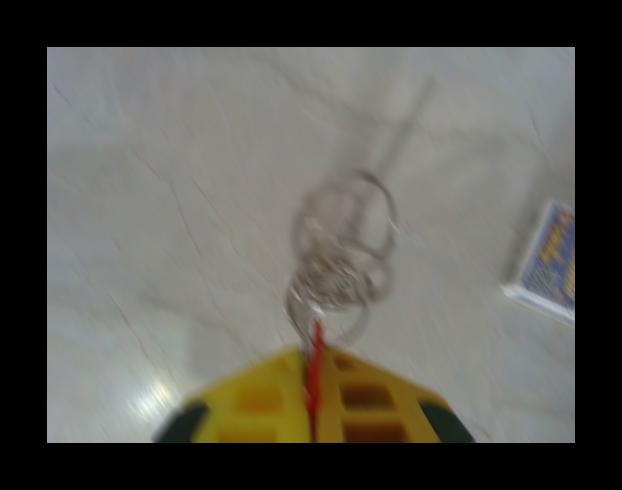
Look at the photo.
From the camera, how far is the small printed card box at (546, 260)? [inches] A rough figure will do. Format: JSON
{"answer_in": 7}

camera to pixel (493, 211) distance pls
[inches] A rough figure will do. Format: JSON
{"answer_in": 8}

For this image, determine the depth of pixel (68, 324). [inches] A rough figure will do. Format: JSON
{"answer_in": 9}

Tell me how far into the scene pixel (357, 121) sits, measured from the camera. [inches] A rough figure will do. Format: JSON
{"answer_in": 9}

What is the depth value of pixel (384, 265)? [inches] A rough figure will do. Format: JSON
{"answer_in": 8}

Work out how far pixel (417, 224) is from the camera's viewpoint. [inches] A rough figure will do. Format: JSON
{"answer_in": 8}

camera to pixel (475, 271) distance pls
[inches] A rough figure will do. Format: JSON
{"answer_in": 8}

